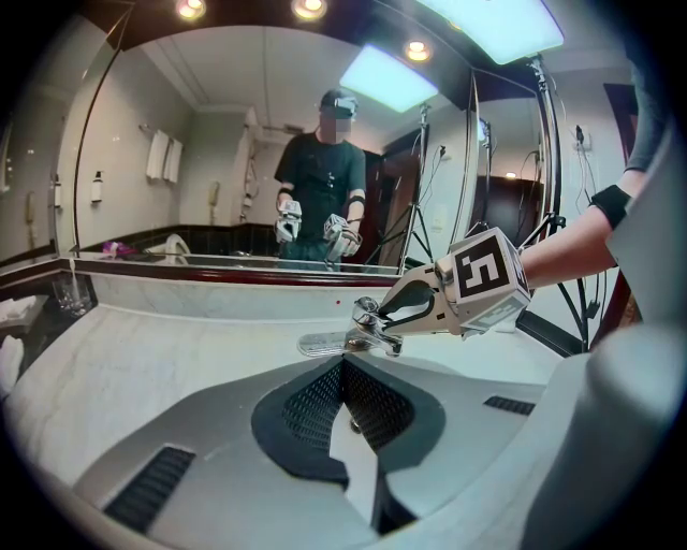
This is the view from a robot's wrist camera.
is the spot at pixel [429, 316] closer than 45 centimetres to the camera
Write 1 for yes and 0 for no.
1
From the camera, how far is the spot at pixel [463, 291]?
Approx. 13.6 centimetres
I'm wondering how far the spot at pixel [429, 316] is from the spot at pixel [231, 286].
Approx. 37.8 centimetres
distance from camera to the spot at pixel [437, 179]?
Approx. 89.7 centimetres
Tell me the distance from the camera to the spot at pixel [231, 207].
Approx. 136.9 centimetres
